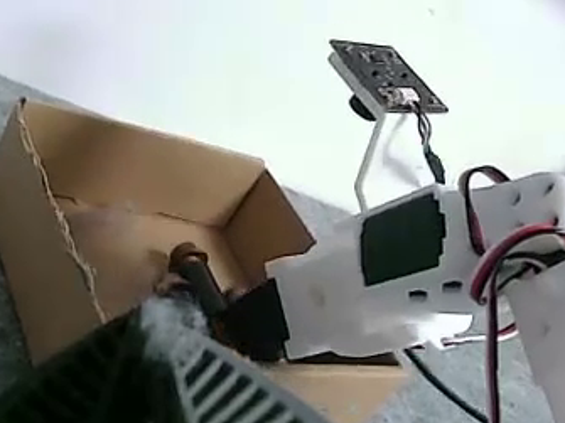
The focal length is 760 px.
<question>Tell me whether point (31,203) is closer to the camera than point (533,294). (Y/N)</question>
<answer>N</answer>
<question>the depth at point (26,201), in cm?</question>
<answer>30.8 centimetres</answer>
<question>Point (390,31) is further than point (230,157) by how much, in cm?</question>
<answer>9.3 centimetres</answer>
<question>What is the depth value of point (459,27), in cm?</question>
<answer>52.4 centimetres</answer>
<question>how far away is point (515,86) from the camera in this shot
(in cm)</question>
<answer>56.8 centimetres</answer>
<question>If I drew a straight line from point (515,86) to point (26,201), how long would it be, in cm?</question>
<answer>38.6 centimetres</answer>
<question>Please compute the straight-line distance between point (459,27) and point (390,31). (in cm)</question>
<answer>4.9 centimetres</answer>
